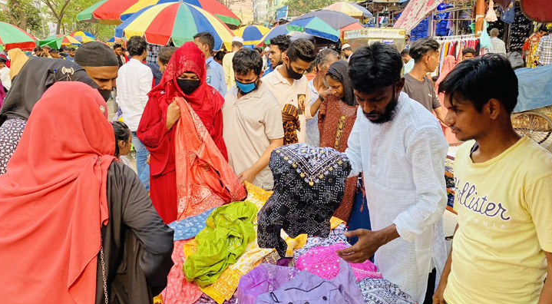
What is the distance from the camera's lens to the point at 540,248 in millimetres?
1369

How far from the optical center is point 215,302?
221 centimetres

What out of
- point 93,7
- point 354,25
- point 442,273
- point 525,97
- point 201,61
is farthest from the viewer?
point 354,25

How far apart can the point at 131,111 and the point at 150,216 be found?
3.85 m

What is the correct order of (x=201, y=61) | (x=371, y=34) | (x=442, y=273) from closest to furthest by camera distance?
(x=442, y=273), (x=201, y=61), (x=371, y=34)

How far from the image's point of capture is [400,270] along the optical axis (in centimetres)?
193

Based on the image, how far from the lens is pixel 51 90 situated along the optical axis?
163 cm

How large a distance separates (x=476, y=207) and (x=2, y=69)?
9.54 meters

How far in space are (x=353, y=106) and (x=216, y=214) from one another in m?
1.30

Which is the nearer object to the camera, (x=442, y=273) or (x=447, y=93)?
(x=447, y=93)

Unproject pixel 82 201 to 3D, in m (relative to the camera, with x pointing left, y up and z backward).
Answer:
(0.74, -0.19, -1.52)

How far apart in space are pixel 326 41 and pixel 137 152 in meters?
7.25

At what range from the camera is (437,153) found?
5.64 ft

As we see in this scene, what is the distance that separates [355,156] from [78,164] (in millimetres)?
1307

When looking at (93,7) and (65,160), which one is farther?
(93,7)

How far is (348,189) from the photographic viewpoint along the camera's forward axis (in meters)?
2.92

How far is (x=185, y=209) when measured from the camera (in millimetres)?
2848

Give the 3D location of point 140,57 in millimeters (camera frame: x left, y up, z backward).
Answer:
(1832, 1279, -5323)

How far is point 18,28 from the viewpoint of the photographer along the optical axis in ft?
27.6

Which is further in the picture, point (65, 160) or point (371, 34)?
point (371, 34)

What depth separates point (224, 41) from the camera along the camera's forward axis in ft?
19.4

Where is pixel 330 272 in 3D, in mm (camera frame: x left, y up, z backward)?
(-291, -642, -2106)

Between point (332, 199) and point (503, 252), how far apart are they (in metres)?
0.69
